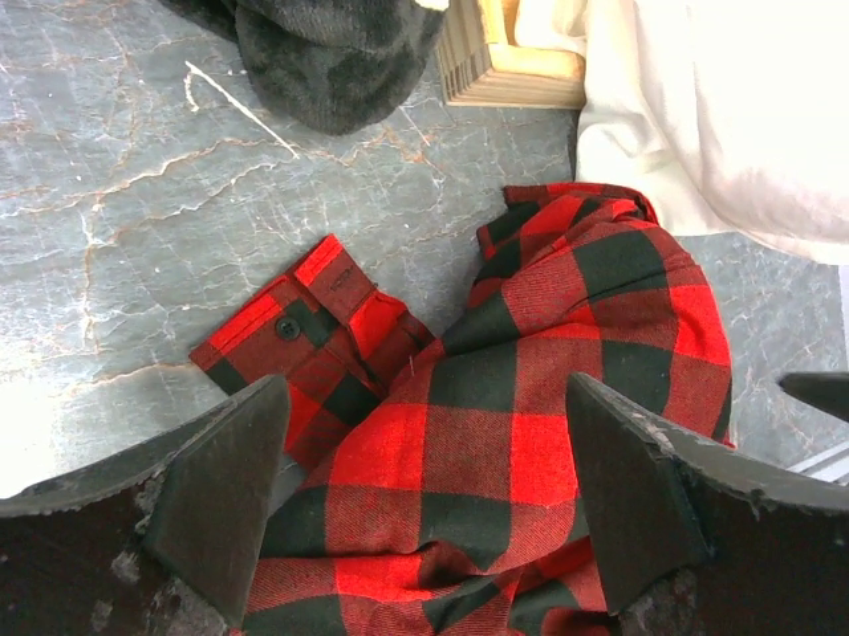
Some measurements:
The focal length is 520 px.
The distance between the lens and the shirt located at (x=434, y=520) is 0.218 metres.
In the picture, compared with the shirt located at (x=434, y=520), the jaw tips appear higher.
